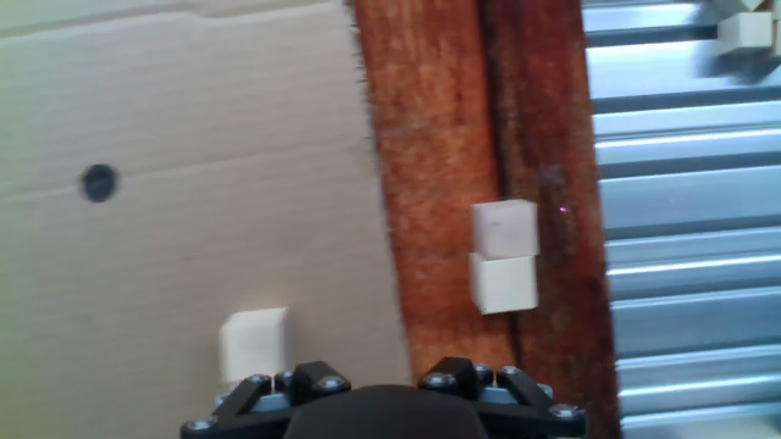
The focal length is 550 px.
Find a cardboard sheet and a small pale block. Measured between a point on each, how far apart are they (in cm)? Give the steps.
Cardboard sheet: pixel (197, 93), depth ≈ 27.2 cm
Small pale block: pixel (503, 278), depth ≈ 28.2 cm
Offset in the image plane ≈ 17.9 cm
Depth offset = 28.2 − 27.2 = 1.0 cm
Distance = √(offset in the image plane² + depth offset²) = √(17.9² + 1.0²) = 17.9 cm
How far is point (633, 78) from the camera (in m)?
0.289
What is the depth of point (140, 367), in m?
0.286
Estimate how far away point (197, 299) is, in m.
0.284
